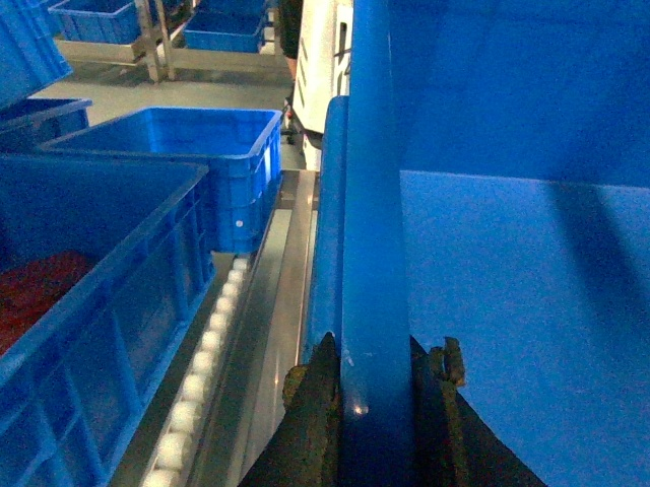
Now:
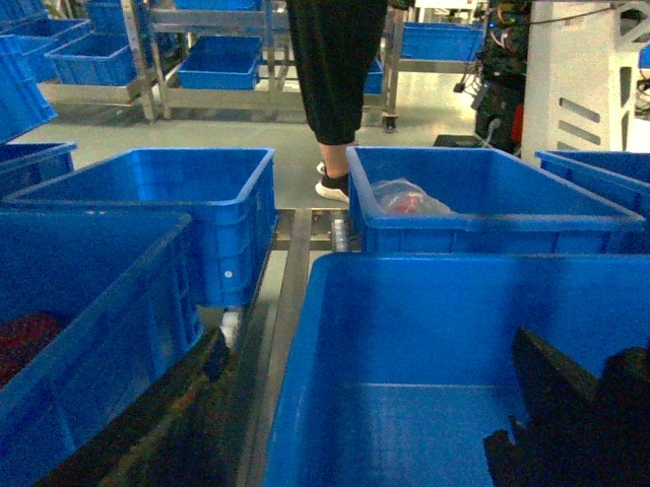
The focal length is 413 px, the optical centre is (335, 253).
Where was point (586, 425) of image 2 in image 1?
on the gripper
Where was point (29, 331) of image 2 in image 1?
[63, 266]
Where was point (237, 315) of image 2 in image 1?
[246, 261]
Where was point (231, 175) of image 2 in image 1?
[239, 134]
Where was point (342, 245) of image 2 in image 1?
hidden
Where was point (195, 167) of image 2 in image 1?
[205, 127]
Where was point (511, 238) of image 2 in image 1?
hidden
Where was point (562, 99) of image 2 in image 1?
hidden
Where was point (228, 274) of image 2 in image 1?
[238, 223]
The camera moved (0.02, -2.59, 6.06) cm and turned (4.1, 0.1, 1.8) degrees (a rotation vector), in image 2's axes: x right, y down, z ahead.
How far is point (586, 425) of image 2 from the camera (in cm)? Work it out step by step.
Same point in image 1: it moves with the camera, so can't triangulate
Depth by eye ≈ 7.3 cm
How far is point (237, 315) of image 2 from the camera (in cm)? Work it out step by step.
Same point in image 1: (246, 261)
Lens distortion: small
Without the rotation = (246, 261) rotated by (-4.1, -0.1, -1.8) degrees = (246, 293)
Parallax in y = 293 - 315 = -22 px
Pixels from centre = 293 - 253 = 40 px
Depth = (focal length × move down - pixels from centre × move ahead) / parallax = (413 × (-2.59) - 40 × 6.06) / (-22) = (-1069.67 - 242.4) / (-22) = -1312.07 / (-22) = 59.6 cm
